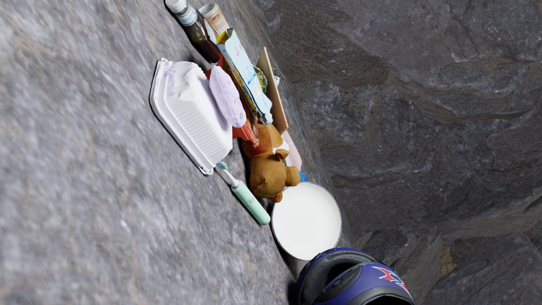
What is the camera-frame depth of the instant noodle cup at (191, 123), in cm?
62.5
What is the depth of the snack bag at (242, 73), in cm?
75.9
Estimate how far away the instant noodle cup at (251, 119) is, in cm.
79.7
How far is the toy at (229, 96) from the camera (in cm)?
63.1
